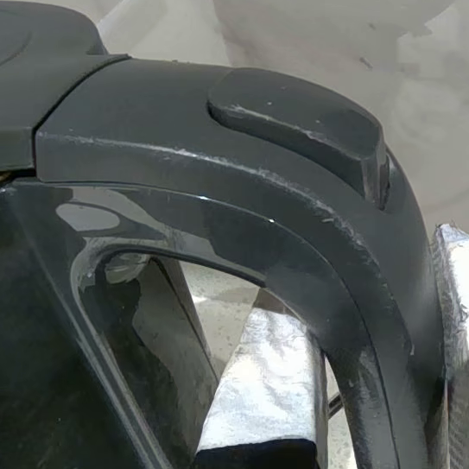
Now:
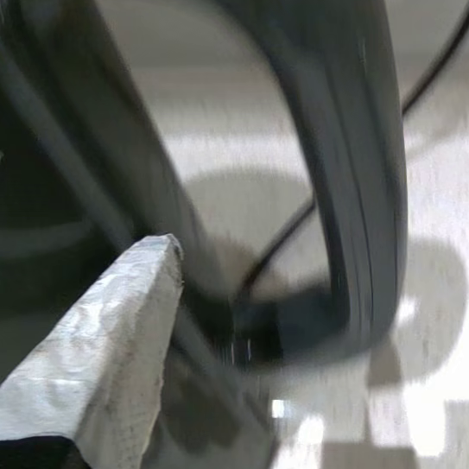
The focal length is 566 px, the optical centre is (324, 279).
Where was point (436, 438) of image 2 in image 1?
out of view
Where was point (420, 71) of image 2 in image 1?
hidden
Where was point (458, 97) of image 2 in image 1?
out of view
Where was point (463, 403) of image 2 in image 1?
out of view
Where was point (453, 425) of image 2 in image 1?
out of view
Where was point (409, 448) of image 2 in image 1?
out of view
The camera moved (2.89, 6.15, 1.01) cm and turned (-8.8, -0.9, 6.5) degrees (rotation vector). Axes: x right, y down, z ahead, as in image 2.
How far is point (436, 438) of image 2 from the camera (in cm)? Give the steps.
Match in image 1: out of view, so can't triangulate
Depth by eye ≈ 26.3 cm
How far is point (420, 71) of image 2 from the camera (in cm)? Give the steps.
Match in image 1: hidden, so can't triangulate
Depth by eye ≈ 34.5 cm
